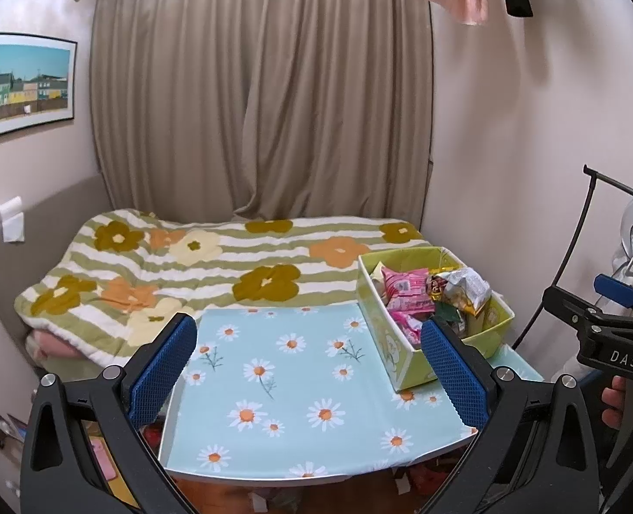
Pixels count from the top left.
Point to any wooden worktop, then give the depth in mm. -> No wooden worktop in view, so I can't say.
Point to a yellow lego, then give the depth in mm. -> I can't spot any yellow lego.
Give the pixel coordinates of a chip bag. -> (x=466, y=287)
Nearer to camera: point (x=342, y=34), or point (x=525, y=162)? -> Looks like point (x=525, y=162).
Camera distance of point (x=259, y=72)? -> 1228 millimeters.
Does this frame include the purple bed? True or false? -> False.
